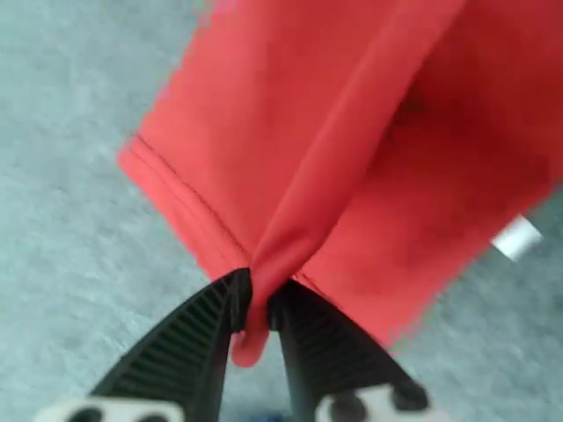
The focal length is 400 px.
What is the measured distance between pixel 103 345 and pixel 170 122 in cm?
13.5

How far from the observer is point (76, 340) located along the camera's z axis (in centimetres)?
23.5

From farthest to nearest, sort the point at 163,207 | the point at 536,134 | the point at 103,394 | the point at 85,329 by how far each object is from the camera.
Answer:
the point at 85,329, the point at 163,207, the point at 536,134, the point at 103,394

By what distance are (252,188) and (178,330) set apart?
87 millimetres

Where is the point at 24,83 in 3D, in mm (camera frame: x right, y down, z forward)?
(-142, -71, 220)

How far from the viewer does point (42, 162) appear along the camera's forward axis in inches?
8.78

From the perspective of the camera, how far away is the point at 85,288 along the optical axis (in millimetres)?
226

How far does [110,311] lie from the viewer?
0.223 meters

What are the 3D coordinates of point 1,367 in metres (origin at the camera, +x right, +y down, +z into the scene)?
(-0.185, 0.103, 0.262)

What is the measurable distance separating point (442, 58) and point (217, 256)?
0.401ft

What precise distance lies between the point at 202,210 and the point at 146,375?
107 mm

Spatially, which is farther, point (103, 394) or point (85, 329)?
point (85, 329)

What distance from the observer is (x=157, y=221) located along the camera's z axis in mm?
204

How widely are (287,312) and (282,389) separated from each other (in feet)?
0.335

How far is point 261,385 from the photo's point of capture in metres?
0.198

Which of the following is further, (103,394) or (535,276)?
(535,276)

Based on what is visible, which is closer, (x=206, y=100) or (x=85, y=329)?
(x=206, y=100)

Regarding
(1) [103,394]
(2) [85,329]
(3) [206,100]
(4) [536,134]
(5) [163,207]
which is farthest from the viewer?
(2) [85,329]

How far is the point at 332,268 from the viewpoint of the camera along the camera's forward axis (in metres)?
0.168

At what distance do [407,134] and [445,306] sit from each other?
0.238 ft

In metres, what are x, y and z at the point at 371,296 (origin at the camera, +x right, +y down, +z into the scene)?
(0.038, 0.036, 0.166)

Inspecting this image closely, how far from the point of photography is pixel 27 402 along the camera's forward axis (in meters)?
0.259

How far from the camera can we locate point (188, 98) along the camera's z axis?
179 mm
